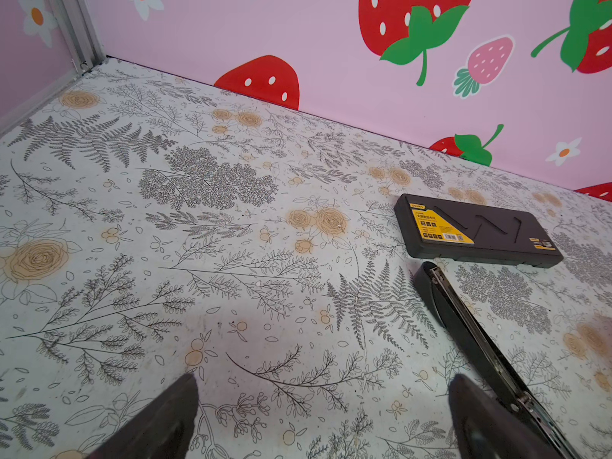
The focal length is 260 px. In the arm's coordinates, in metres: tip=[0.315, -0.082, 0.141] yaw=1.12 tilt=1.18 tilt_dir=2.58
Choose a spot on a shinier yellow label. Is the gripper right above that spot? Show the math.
Shinier yellow label: pixel (439, 227)
Spot straight below the gripper: (278, 432)
Offset right in the image ~ 0.188 m
Offset up in the image ~ 0.208 m
Image right, in the arm's axes = (cos(yaw), sin(yaw)) = (cos(1.12), sin(1.12)) = (0.436, 0.900)
Image up, in the arm's axes = (-sin(yaw), cos(yaw)) = (-0.900, 0.436)
Move = offset right * image right + offset up * image up = 0.188 * (0.436, 0.900) + 0.208 * (-0.900, 0.436) = (-0.105, 0.260) m
Target = tip + move = (0.315, -0.082) + (-0.105, 0.260) = (0.210, 0.178) m
Distance to move = sqrt((-0.105)**2 + 0.260**2) = 0.280 m
Lined up (within 0.02 m)? 0.280 >= 0.02, so no
